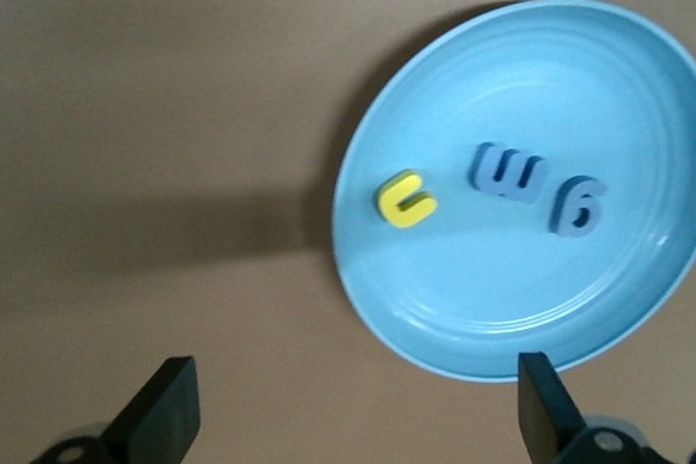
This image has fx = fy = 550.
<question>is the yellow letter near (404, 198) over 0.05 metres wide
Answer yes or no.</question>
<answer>No.</answer>
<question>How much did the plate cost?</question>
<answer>I can't tell the plate's price from the photo.</answer>
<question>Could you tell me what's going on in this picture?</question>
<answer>A light blue plate sits on a plain brownish surface, holding a yellow curved character and two blue ones, one like an M or W and one like a 6. Two dark gripper fingers reach in from the bottom edge, and a shadow falls to the left of the plate.</answer>
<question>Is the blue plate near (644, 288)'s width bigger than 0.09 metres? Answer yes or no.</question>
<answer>Yes.</answer>
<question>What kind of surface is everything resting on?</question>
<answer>It's a plain, brownish-tan flat surface.</answer>
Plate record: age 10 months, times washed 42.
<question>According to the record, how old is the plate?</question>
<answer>10 months</answer>
